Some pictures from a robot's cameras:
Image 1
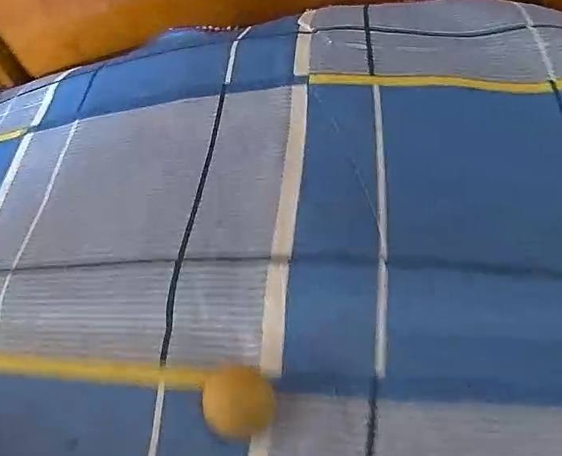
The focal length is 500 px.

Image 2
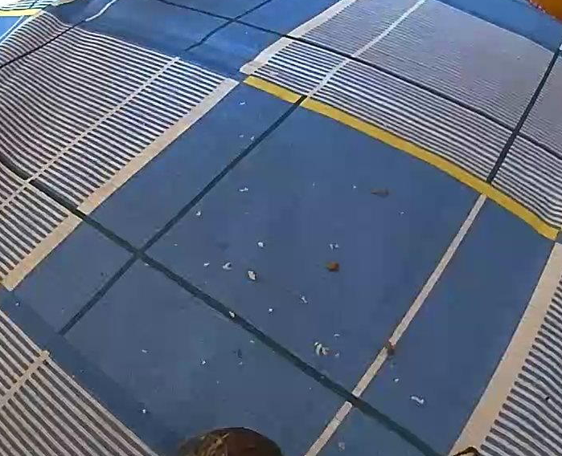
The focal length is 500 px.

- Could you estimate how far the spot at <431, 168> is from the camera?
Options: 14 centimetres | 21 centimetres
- 21 centimetres
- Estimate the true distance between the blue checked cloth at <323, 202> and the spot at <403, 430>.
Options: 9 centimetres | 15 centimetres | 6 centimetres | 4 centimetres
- 9 centimetres
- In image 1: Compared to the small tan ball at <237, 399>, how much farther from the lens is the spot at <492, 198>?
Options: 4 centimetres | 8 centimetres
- 4 centimetres
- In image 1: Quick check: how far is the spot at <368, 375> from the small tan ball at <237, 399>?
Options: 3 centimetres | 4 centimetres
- 4 centimetres
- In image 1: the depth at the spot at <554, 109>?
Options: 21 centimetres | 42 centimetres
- 21 centimetres
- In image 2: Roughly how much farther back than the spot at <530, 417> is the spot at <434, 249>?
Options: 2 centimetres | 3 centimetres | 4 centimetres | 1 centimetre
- 4 centimetres
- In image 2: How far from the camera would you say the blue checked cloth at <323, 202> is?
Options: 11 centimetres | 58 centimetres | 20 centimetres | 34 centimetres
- 20 centimetres
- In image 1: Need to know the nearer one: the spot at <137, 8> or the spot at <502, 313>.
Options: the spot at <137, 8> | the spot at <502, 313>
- the spot at <502, 313>
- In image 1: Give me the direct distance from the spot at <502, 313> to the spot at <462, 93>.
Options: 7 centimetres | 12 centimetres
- 12 centimetres
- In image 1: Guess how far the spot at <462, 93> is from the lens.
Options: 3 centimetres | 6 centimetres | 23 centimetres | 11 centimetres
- 23 centimetres
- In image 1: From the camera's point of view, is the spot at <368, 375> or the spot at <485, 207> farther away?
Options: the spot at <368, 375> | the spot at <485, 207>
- the spot at <485, 207>
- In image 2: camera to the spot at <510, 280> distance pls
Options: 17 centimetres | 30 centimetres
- 17 centimetres
